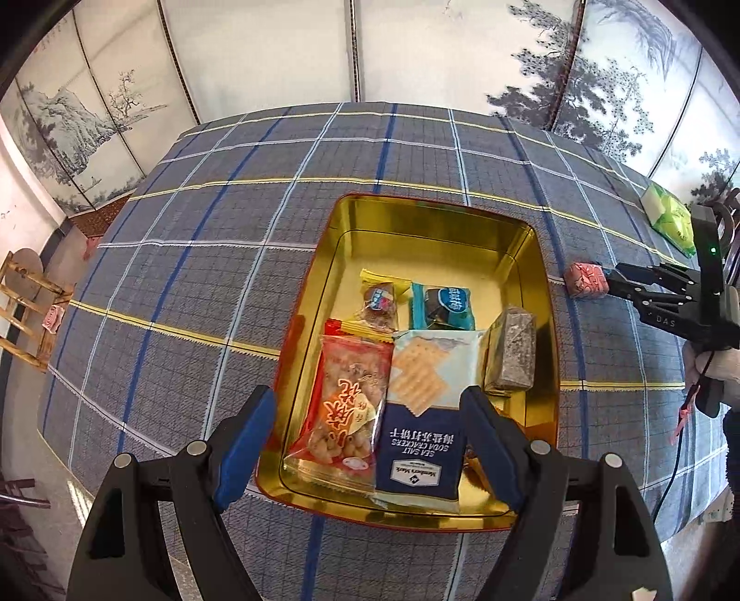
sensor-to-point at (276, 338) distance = 8.8 inches
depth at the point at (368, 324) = 8.1 inches
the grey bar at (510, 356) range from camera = 6.7 inches
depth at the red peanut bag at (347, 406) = 6.3 inches
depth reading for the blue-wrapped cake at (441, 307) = 8.0 inches
